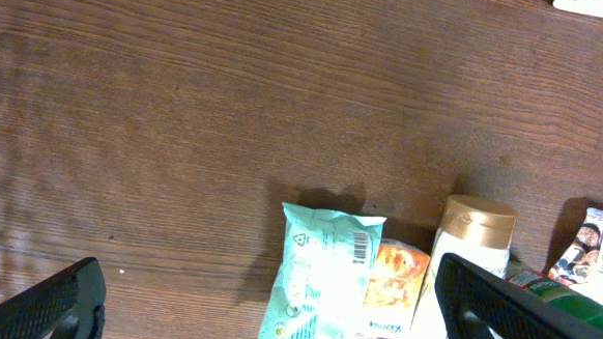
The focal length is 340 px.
Is the barcode at pixel (360, 237) less than 0.3m away from the gripper tips or not? Return JSON. -> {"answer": true}
Robot, how far forward along the gripper's pointing direction is the teal packet at pixel (332, 237) from your fingertips? I need it in meters. Return JSON. -> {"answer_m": 0.125}
What direction, left or right, puts the gripper in line with the teal packet at pixel (332, 237)? Return JSON. -> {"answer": "right"}
